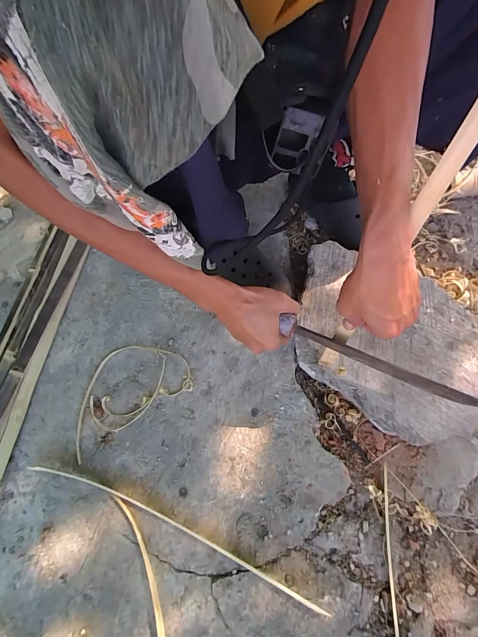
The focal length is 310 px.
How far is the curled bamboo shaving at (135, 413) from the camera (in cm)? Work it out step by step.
Opposite edges: (75, 441), (189, 365)
Actual size: about 24.4 cm
Size in the image = sqrt((189 - 75)^2 + (441 - 365)^2) = 137 px
Depth = focal length * actual size / size in the image = 310 * 24.4 / 137 = 55.2 cm
